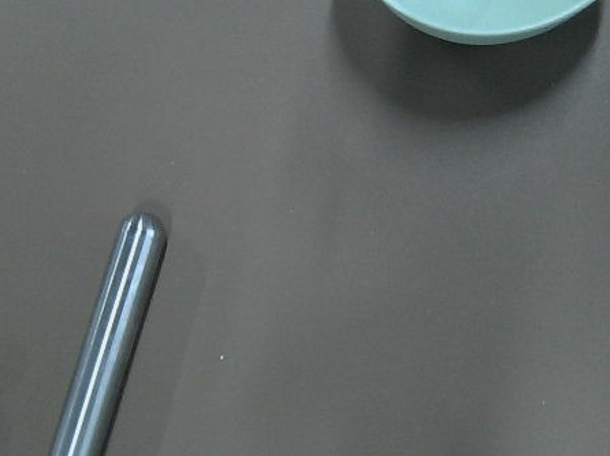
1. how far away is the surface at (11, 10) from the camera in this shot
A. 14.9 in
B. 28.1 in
A.
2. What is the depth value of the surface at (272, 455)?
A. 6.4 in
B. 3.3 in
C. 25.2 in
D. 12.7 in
D.
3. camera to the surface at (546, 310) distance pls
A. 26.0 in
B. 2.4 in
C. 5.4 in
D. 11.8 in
D.
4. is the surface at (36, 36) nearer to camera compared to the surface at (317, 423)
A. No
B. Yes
A.
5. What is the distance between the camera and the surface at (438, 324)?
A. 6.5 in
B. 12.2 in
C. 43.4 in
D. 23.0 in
B.
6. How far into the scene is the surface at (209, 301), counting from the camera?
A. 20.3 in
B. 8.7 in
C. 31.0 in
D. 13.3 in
D.
